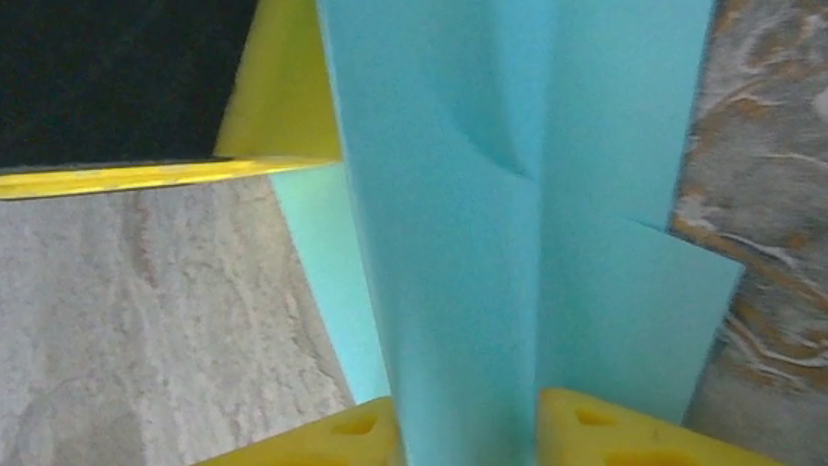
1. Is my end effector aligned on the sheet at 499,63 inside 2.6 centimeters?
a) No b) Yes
a
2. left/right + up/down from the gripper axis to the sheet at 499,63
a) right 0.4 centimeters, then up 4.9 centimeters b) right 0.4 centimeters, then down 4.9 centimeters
a
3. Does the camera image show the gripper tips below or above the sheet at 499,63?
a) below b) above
a
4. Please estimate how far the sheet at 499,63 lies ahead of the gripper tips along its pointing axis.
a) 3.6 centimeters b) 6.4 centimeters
a
